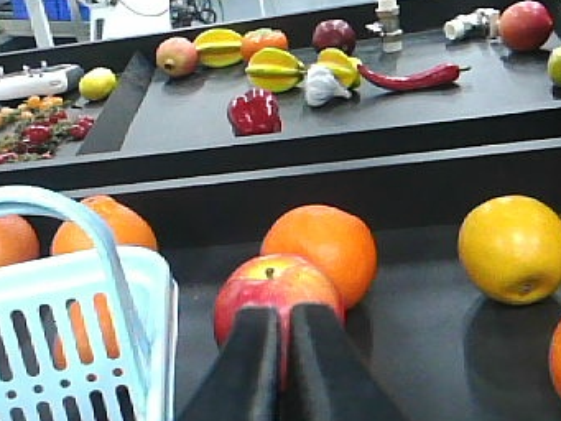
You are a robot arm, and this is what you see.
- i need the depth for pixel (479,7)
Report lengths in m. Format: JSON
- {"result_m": 1.467}
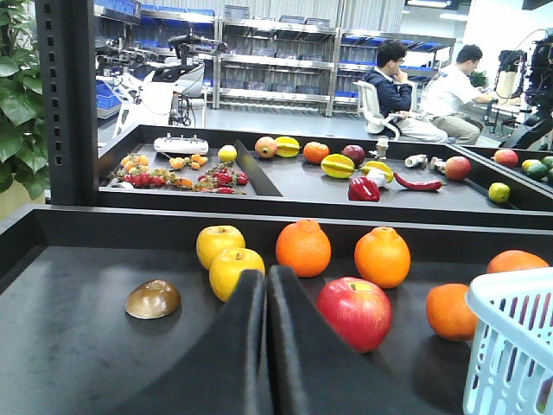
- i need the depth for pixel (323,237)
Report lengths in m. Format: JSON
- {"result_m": 0.717}
